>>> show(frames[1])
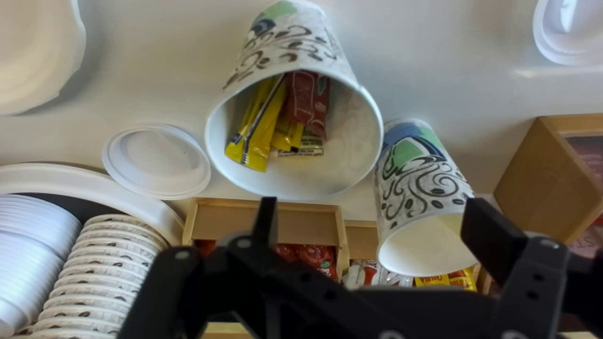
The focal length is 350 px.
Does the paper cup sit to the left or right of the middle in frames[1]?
Right
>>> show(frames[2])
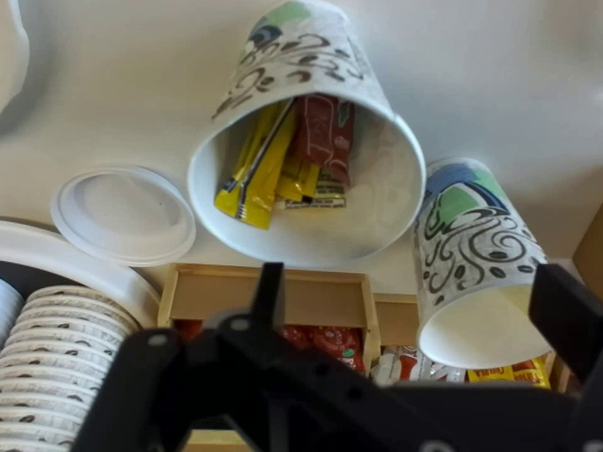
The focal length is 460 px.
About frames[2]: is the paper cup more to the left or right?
Right
